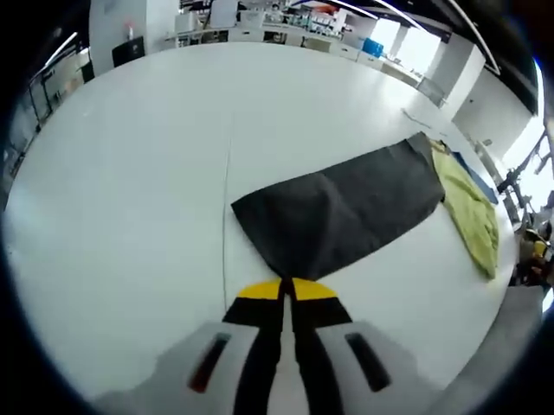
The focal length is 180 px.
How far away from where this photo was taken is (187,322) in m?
0.098

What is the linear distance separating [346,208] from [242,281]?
116 mm

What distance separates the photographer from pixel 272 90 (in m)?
0.291

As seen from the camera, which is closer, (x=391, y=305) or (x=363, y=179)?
(x=391, y=305)

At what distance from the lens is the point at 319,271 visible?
13.6 cm

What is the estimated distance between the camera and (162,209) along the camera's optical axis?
0.140 m

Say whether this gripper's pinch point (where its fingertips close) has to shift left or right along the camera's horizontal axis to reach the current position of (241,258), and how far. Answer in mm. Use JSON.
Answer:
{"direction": "left", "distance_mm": 31}

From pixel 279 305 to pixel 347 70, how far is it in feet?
2.402

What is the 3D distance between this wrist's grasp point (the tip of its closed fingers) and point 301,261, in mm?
21

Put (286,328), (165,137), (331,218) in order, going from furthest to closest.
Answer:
(165,137) > (331,218) > (286,328)

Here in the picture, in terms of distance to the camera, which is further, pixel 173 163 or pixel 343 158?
pixel 343 158

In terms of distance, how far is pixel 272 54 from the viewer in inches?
18.83

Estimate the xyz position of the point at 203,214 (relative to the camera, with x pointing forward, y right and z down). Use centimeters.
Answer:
(14.6, -7.0, 1.1)

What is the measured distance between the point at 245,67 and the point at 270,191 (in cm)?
39.2

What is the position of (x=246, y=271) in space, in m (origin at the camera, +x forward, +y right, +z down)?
(0.129, -0.029, 0.053)

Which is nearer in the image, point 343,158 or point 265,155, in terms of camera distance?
point 265,155

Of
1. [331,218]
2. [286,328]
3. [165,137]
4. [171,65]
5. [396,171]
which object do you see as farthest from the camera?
[171,65]

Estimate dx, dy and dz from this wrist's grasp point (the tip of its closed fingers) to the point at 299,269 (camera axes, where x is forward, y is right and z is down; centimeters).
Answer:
(0.9, 1.4, 0.1)

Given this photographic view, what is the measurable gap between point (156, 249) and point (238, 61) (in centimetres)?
50.5

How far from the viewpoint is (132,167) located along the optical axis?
15.7 cm

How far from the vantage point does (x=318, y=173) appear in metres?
0.191

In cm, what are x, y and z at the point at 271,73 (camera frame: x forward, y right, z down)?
(34.5, -3.1, -29.6)

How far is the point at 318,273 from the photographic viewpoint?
0.442 feet

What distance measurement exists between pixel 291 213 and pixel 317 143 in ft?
0.371

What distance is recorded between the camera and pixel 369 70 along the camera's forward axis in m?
0.655

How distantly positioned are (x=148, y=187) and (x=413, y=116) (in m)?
0.636

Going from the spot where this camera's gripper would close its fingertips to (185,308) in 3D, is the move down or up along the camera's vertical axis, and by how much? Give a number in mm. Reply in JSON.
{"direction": "down", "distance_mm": 28}
